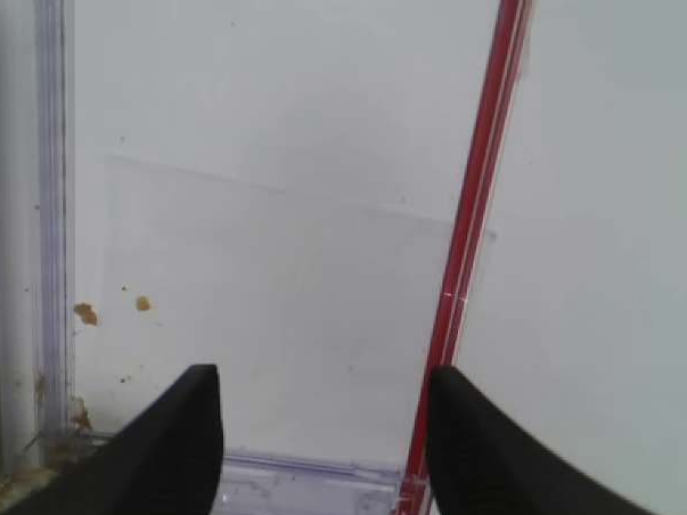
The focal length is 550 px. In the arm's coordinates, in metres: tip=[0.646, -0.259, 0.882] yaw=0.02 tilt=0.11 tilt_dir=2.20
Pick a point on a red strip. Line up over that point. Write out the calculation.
Red strip: at (500, 74)
Spot straight below the gripper: (340, 258)
Gap right in the picture ≈ 0.057 m
Gap up in the picture ≈ 0.072 m
Picture right, in the arm's axes = (cos(yaw), sin(yaw)) = (cos(0.02), sin(0.02)) = (1.000, 0.020)
Picture up, in the arm's axes = (-sin(yaw), cos(yaw)) = (-0.020, 1.000)
Move = gap right * picture right + gap up * picture up = 0.057 * (1.000, 0.020) + 0.072 * (-0.020, 1.000) = (0.056, 0.073) m
New position = tip + move = (0.646, -0.259) + (0.056, 0.073) = (0.702, -0.186) m
Length of the move = sqrt(0.056^2 + 0.073^2) = 0.092 m
Lined up before the move (within 0.02 m)? 0.092 >= 0.02, so no
